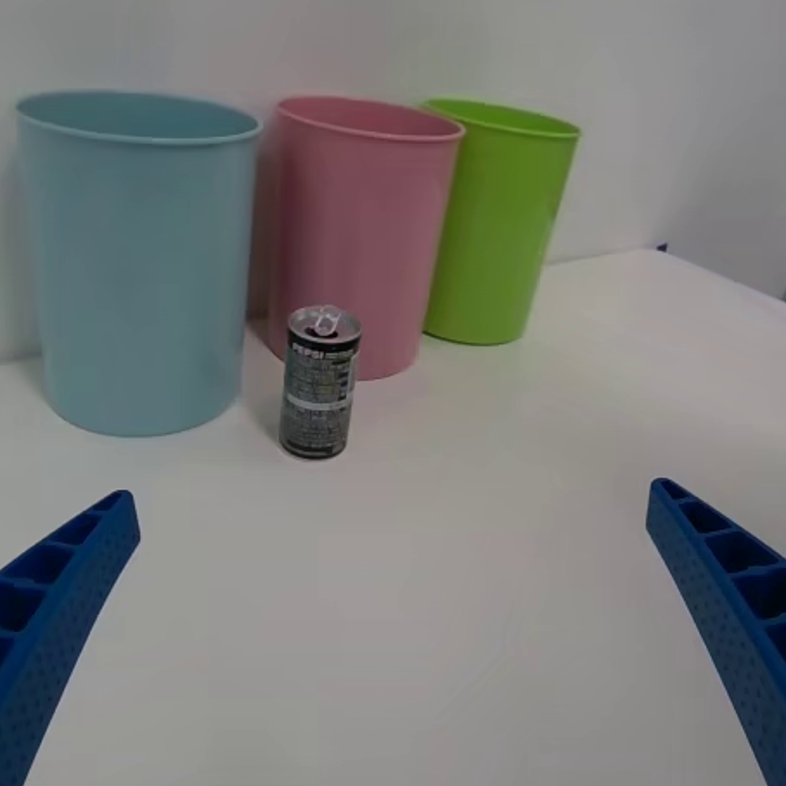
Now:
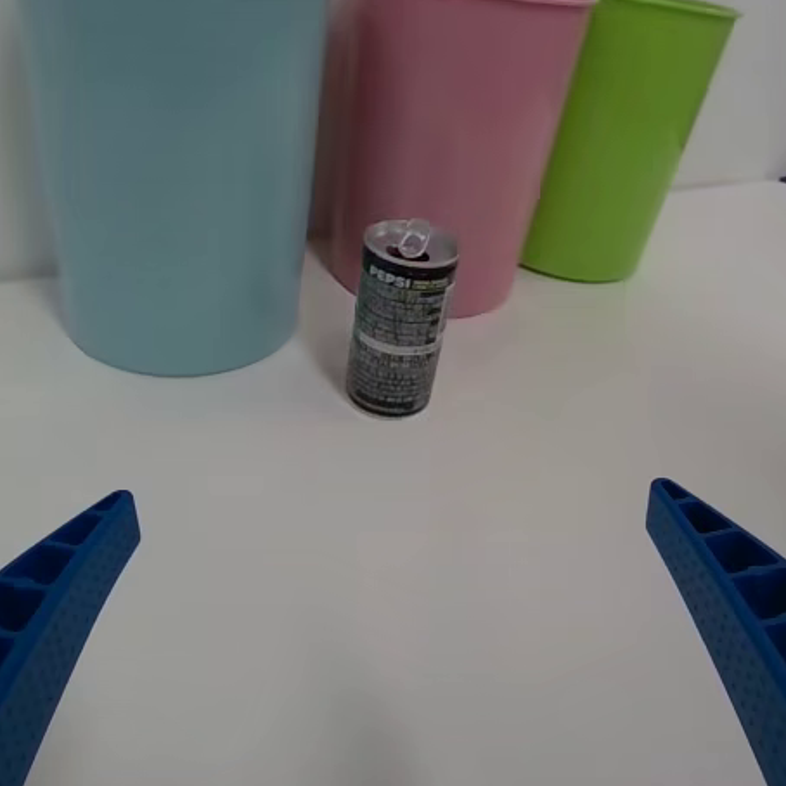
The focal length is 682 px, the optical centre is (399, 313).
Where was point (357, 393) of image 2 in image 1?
[287, 442]
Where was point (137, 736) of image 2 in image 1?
[128, 685]
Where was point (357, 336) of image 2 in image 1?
[286, 397]
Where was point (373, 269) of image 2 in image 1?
[295, 345]
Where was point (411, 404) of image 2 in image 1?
[330, 448]
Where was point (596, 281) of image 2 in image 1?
[488, 343]
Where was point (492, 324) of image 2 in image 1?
[400, 383]
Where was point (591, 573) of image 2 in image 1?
[461, 565]
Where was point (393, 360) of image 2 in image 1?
[314, 415]
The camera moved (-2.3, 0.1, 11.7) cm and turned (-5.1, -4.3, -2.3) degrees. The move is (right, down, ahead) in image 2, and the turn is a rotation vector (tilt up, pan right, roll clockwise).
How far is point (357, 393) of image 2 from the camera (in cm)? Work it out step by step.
In image 1: (287, 442)
Lens distortion: small
Corrected for the turn = (287, 442) rotated by (5.1, 4.3, 2.3) degrees = (336, 376)
Parallax in x = 336 − 357 = -21 px
Pixels from centre = 336 − 399 = -63 px
Depth = (focal length × move right − pixels from centre × move ahead) ÷ parallax = (682 × (-2.3) − (-63) × 11.7) ÷ (-21) = (-1568.6 − (-737.1)) ÷ (-21) = -831.5 ÷ (-21) = 39.6 cm
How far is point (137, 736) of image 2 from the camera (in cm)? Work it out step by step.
In image 1: (128, 685)
Lens distortion: small
Corrected for the turn = (128, 685) rotated by (5.1, 4.3, 2.3) degrees = (183, 592)
Parallax in y = 592 − 736 = -144 px
Pixels from centre = 592 − 313 = 279 px
Depth = (focal length × move down − pixels from centre × move ahead) ÷ parallax = (682 × 0.1 − 279 × 11.7) ÷ (-144) = (68.2 − 3264.3) ÷ (-144) = -3196.1 ÷ (-144) = 22.2 cm
